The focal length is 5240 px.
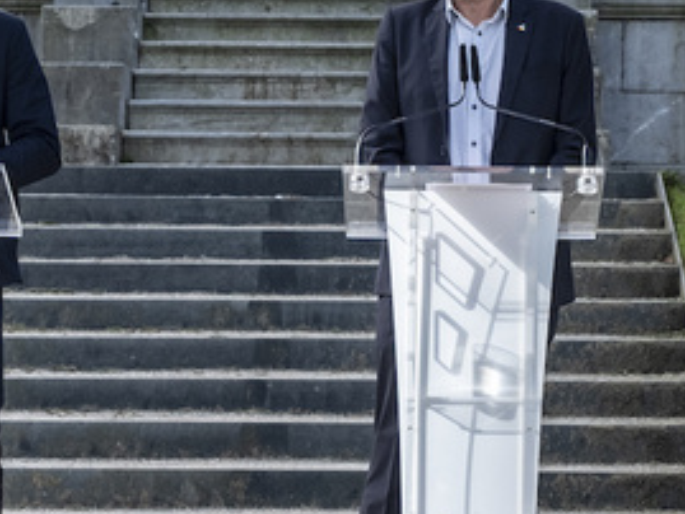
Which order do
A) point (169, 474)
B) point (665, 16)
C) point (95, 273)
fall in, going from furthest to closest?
1. point (665, 16)
2. point (95, 273)
3. point (169, 474)

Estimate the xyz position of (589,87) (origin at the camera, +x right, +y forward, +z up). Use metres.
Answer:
(0.67, 14.11, 0.46)

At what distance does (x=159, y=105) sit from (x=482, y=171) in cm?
1771

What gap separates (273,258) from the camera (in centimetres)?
2469

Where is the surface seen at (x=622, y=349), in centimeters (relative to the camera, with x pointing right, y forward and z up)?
(120, 2237, -40)

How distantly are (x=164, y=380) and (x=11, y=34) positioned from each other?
23.1ft

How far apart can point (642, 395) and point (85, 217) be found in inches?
200

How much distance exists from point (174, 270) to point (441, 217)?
11697 mm

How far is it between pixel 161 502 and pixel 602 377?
2.73 m

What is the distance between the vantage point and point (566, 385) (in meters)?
21.7

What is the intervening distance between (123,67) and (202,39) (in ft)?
4.69

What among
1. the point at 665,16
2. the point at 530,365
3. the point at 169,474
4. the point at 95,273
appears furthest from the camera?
the point at 665,16

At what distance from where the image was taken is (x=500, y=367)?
12584 mm

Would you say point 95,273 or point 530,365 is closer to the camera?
point 530,365

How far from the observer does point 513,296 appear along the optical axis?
1253 centimetres

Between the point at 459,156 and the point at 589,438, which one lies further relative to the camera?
the point at 589,438

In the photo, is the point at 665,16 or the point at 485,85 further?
the point at 665,16

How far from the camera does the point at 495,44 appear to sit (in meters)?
14.1

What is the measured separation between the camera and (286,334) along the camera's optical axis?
880 inches

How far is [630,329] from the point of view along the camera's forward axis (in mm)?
23325

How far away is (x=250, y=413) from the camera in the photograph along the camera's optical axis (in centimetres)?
2129

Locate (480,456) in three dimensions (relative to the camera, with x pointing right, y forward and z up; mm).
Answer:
(330, 12579, -480)

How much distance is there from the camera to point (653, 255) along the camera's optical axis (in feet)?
82.5
